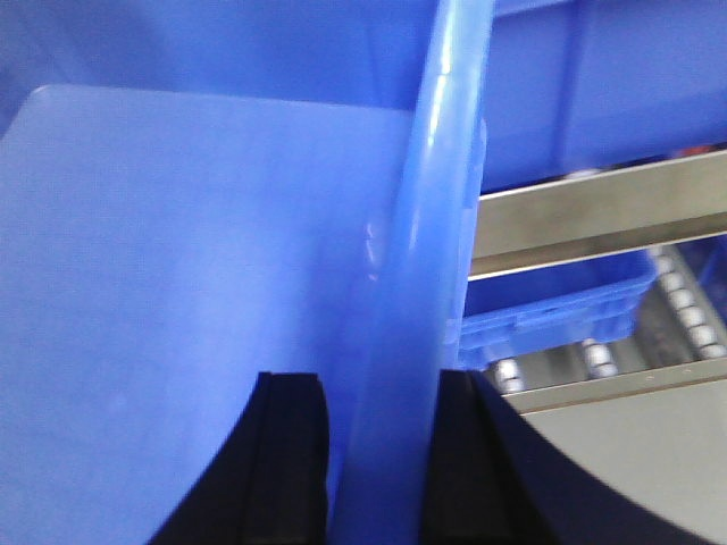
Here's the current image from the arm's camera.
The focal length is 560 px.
- Can you tell me whether the point at (327, 204) or the point at (494, 134) is closer to the camera?
- Weighing the point at (327, 204) against the point at (494, 134) for camera distance, the nearer is the point at (327, 204).
- Which has the larger depth value, the point at (68, 133) or the point at (34, 359)?
- Of the point at (68, 133) and the point at (34, 359), the one with the larger depth is the point at (68, 133).
- The point at (281, 446) is how far from the point at (34, 359)? A rough figure will do.
- The point at (281, 446) lies at a distance from the point at (34, 359) of about 27 cm.
- Compare the point at (60, 90) with the point at (281, 446): which one is closer to the camera?
- Of the point at (60, 90) and the point at (281, 446), the lower depth value goes to the point at (281, 446).
- Checking: how far is the point at (471, 212) from my camera right now? A rough figure will do.
- Along the camera's viewing axis, the point at (471, 212) is 15 cm out.
